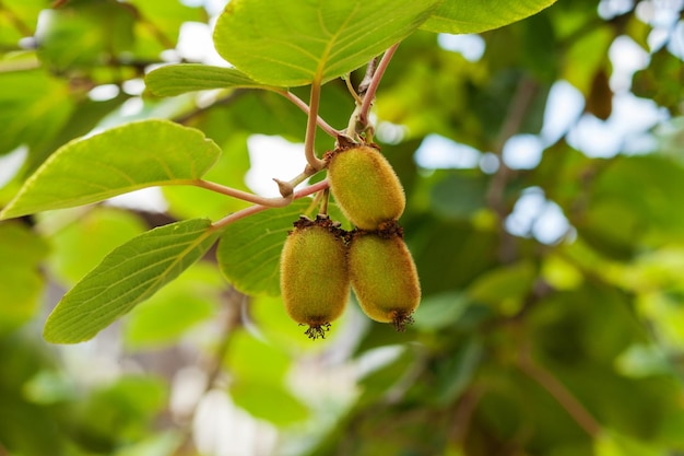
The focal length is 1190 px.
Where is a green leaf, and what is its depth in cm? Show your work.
Pixel: (128, 278)
Edge pixels: (45, 337), (209, 221)
Size in pixels = √((209 − 45)² + (337 − 221)²) = 201 px
Actual size ≈ 11.1 cm
Distance from the camera = focal length × actual size / size in pixels = 1190 × 11.1 / 201 = 65.7 cm
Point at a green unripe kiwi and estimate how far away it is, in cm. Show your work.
Pixel: (315, 273)
Edge pixels: (315, 338), (316, 218)
Size in pixels = √((316 − 315)² + (338 − 218)²) = 120 px
Actual size ≈ 6.4 cm
Distance from the camera = focal length × actual size / size in pixels = 1190 × 6.4 / 120 = 63.5 cm
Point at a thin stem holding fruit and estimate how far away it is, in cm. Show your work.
Pixel: (264, 208)
Edge pixels: (212, 225), (327, 183)
Size in pixels = √((327 − 212)² + (225 − 183)²) = 122 px
Actual size ≈ 7.0 cm
Distance from the camera = focal length × actual size / size in pixels = 1190 × 7.0 / 122 = 68.3 cm
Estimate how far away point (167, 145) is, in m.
0.609
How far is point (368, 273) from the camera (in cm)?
62.9
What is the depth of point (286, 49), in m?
0.601
